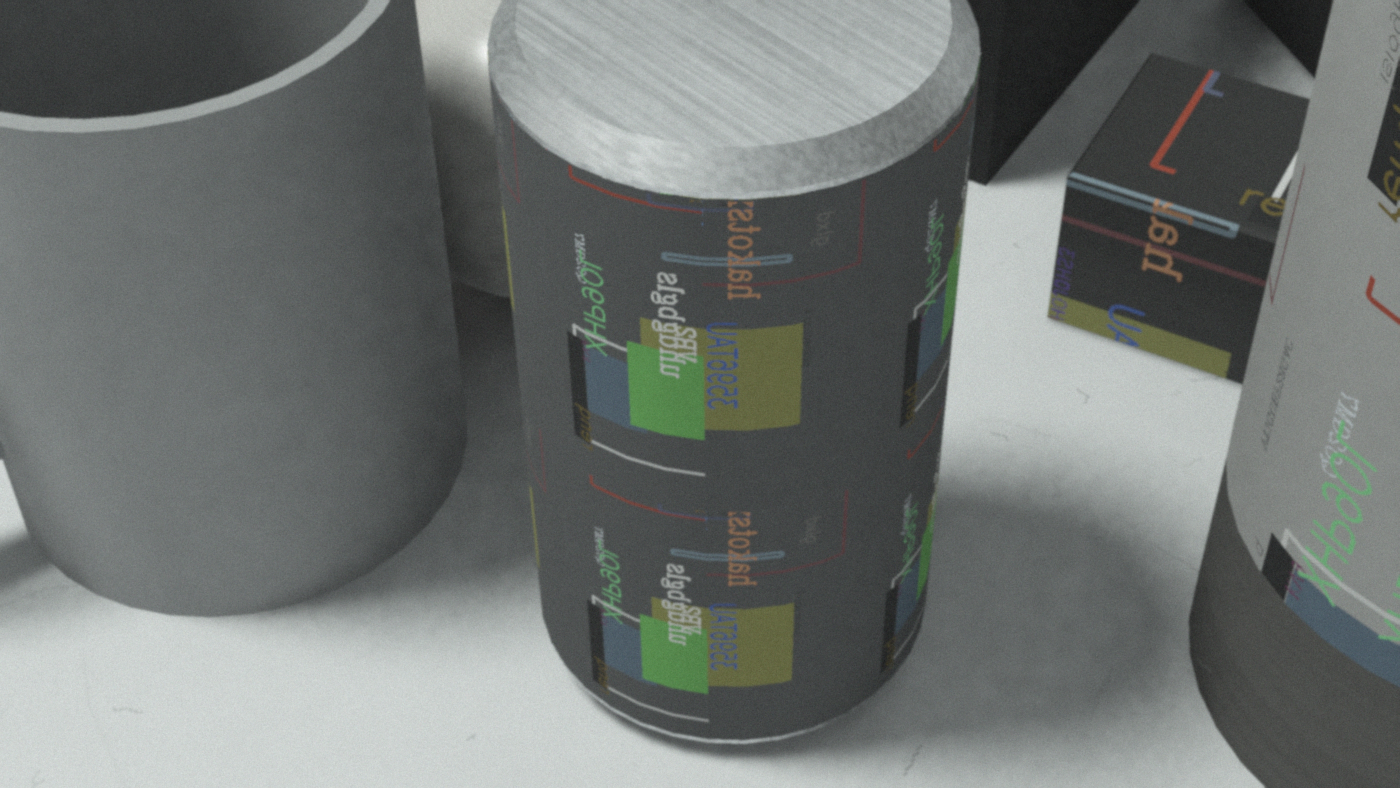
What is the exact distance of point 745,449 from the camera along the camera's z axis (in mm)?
294

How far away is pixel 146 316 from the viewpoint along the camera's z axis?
0.318 metres

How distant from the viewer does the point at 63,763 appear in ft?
1.135

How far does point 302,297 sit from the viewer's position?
326 millimetres

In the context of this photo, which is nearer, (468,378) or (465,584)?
(465,584)

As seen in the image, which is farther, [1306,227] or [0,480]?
[0,480]

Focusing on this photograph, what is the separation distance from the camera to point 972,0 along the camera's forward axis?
1.377 ft

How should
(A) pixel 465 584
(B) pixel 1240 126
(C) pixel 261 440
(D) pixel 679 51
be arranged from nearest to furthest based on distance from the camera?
(D) pixel 679 51 < (C) pixel 261 440 < (A) pixel 465 584 < (B) pixel 1240 126

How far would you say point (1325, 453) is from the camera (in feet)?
0.963

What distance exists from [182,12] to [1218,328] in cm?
19.7

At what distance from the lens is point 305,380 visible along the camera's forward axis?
0.337m

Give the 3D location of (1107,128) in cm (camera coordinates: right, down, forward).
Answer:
(7.7, -5.0, 40.2)

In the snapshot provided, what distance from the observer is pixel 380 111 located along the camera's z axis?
1.053ft

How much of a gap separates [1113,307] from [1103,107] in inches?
2.99

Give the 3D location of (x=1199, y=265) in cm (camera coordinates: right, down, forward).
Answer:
(9.2, -2.4, 39.1)

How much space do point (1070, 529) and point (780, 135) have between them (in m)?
0.140

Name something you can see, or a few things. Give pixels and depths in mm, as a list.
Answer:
- can (733, 339): 279 mm

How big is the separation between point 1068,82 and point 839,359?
0.206 m
